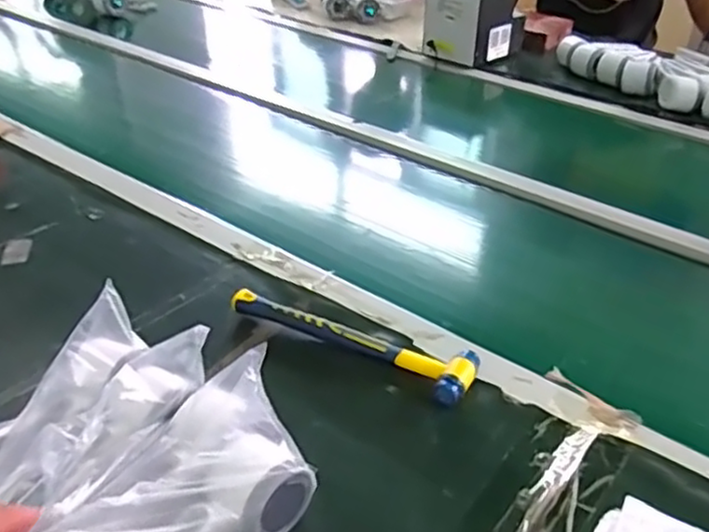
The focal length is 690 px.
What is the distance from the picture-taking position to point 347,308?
0.700 metres

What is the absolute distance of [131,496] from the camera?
431 millimetres

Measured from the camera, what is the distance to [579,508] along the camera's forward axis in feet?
1.583

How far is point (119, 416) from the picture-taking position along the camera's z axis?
0.514 metres

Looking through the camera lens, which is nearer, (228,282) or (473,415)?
(473,415)

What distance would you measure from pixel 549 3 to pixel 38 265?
1.377 meters

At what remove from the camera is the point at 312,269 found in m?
0.756

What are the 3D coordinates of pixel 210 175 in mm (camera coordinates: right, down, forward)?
(-443, -283, 2187)

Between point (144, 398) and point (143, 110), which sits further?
point (143, 110)

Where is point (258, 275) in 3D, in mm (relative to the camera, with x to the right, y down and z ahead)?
(-101, 10, 749)

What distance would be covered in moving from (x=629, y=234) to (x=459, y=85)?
62.3 cm

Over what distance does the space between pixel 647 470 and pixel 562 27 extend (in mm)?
1214

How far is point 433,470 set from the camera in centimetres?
53.0

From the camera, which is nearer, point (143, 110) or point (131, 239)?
point (131, 239)

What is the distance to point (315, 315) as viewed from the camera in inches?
25.99

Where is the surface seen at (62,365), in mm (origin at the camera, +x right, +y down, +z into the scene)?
(-213, 73, 531)

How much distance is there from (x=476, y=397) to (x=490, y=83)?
901mm

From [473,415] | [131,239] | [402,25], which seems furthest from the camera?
[402,25]

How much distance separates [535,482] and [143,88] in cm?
171.3

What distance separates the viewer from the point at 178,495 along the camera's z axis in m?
0.450

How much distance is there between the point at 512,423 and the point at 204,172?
1768mm

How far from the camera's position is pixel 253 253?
78.3 cm

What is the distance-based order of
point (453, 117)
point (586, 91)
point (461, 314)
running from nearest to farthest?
1. point (461, 314)
2. point (586, 91)
3. point (453, 117)
